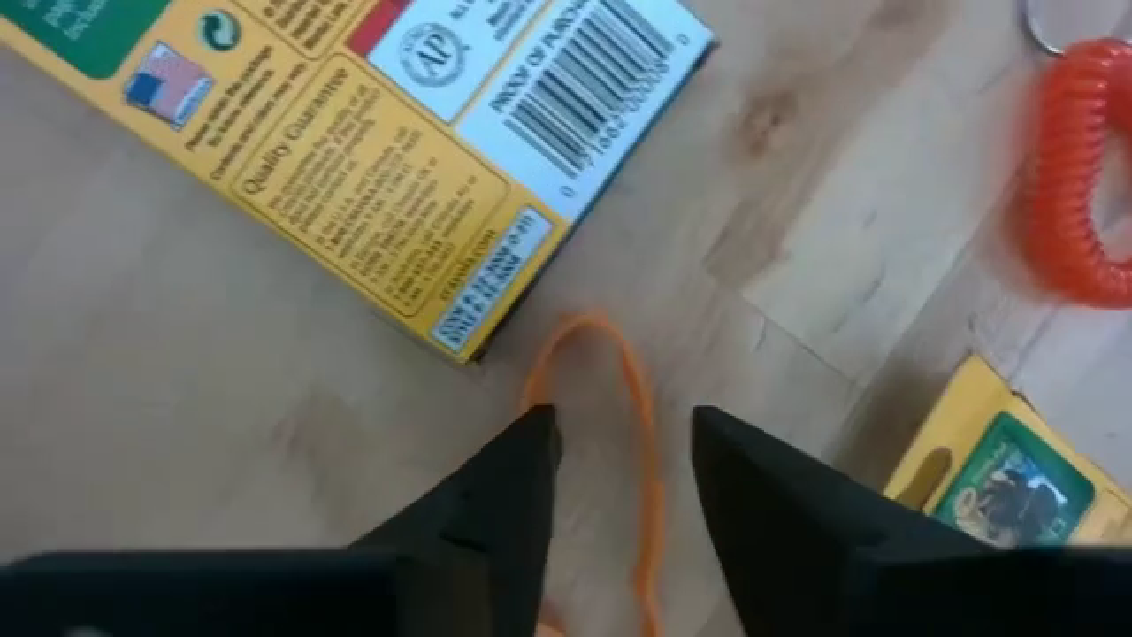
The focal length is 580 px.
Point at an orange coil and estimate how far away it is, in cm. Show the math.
Position in the image: (1086, 85)
Endpoints: (1078, 45), (1078, 301)
Size in pixels = 301 - 45 = 256 px
Actual size ≈ 5.2 cm
Distance from the camera = focal length · actual size / size in pixels = 580 · 5.2 / 256 = 11.8 cm
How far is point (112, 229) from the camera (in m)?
0.093
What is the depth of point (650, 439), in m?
0.112
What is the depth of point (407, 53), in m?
0.087
